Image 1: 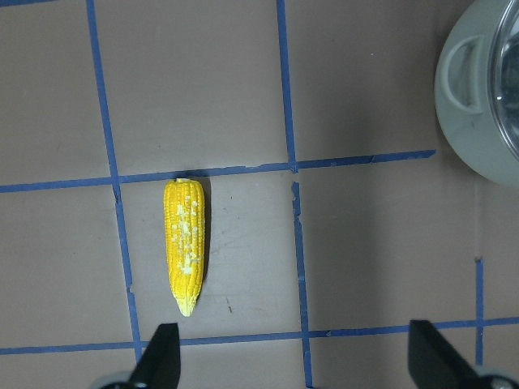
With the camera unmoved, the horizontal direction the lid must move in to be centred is left.
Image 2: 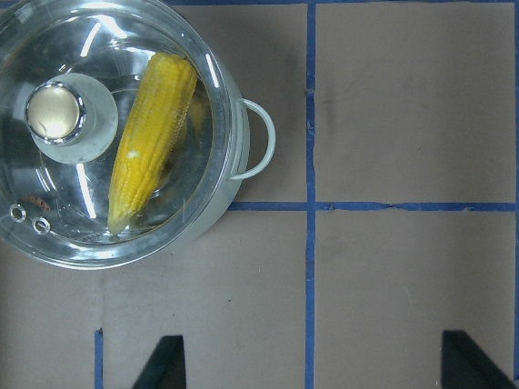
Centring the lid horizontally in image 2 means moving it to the right.
